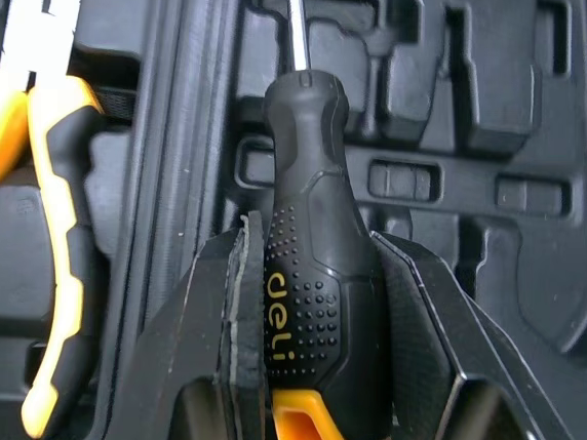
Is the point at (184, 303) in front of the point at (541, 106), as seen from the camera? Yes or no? Yes
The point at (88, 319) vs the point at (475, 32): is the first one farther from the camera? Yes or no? No
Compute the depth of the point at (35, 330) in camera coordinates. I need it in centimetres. I'd say 11.4 cm.
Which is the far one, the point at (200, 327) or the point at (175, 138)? It would be the point at (175, 138).
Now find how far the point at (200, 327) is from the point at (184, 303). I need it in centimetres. Looks like 0.6 cm.
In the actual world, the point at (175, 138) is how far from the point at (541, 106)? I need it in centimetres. About 11.5 cm apart.
